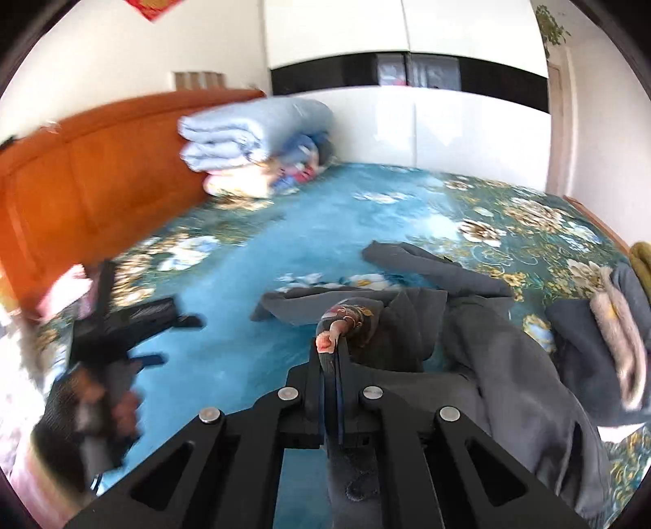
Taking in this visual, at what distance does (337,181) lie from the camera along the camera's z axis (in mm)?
1093

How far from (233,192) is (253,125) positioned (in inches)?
13.46

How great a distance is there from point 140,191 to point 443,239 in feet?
3.419

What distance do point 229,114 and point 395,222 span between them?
74.1 centimetres

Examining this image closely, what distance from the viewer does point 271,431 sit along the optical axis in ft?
0.206

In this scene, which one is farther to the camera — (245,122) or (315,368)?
(245,122)

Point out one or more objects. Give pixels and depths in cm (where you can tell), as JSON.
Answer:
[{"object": "orange headboard", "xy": [94, 171]}, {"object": "grey garment", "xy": [468, 326]}, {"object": "blue floral blanket", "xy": [261, 261], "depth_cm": 55.7}]

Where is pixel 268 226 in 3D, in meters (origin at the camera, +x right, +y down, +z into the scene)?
(-0.167, -0.160, 0.725)

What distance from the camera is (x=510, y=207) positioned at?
0.743 metres

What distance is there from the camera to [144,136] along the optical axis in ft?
2.197

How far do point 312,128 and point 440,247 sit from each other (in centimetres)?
87.9

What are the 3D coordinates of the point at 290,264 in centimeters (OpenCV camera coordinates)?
(-7.4, -3.2, 53.5)

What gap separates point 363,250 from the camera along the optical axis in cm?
51.4

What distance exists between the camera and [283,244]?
0.616 meters

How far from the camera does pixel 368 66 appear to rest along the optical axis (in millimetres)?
1179

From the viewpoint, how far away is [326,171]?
1273 millimetres

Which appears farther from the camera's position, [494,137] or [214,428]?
[494,137]

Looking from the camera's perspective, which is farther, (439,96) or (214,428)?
(439,96)
